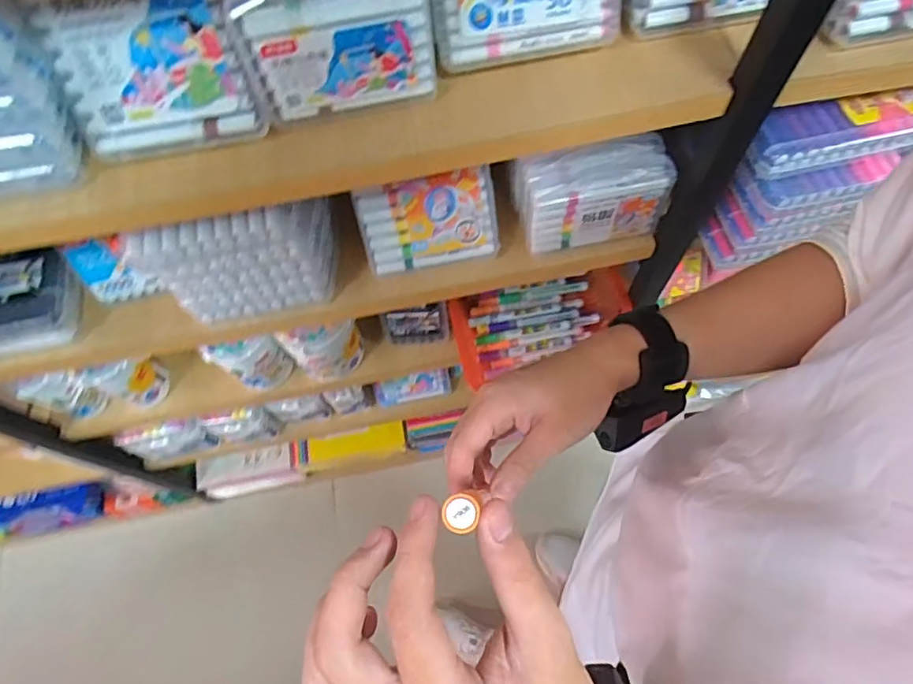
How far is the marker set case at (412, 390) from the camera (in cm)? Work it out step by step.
Edge pixels: (374, 396), (450, 379)
Real size ≈ 14.7 cm
Size in pixels = √((450 − 374)² + (396 − 379)²) = 78 px
Focal length ≈ 560 px
Distance from the camera = focal length × real size ÷ size in pixels = 560 × 14.7 ÷ 78 = 105.5 cm
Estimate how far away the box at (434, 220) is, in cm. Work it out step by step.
Edge pixels: (360, 236), (496, 209)
Real size ≈ 15.8 cm
Size in pixels = √((496 − 360)² + (236 − 209)²) = 139 px
Distance from the camera = focal length × real size ÷ size in pixels = 560 × 15.8 ÷ 139 = 63.7 cm
